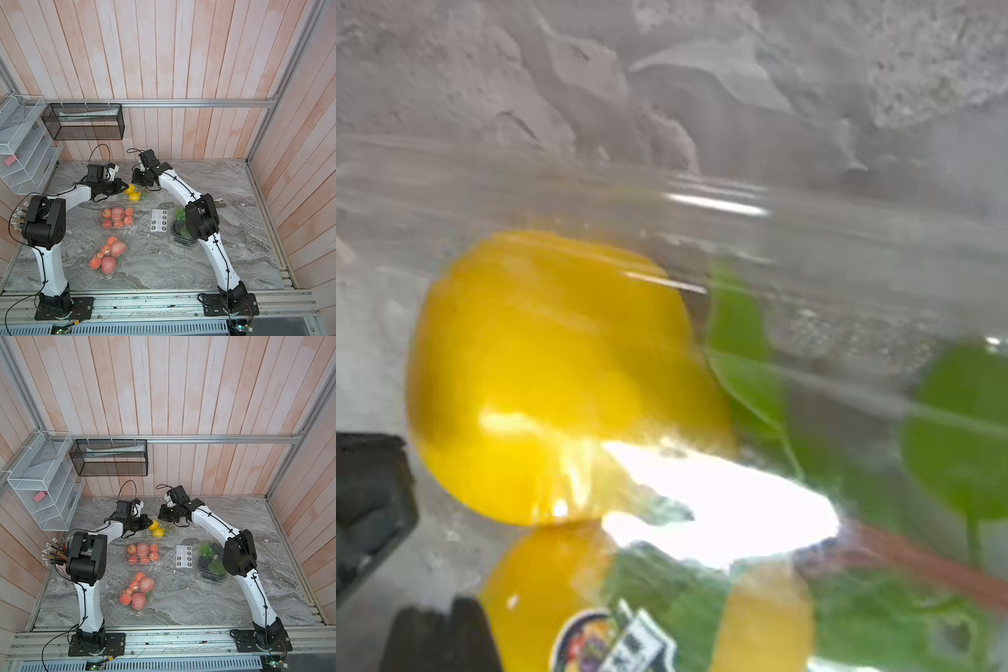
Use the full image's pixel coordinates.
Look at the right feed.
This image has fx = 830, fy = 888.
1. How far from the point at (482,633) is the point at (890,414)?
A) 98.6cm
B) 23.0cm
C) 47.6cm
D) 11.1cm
D) 11.1cm
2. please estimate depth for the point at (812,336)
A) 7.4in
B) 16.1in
A) 7.4in
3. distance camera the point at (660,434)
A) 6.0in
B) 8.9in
A) 6.0in
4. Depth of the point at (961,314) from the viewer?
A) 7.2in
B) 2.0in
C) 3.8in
A) 7.2in
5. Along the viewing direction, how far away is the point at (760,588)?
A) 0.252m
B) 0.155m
B) 0.155m
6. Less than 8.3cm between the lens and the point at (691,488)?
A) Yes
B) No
B) No
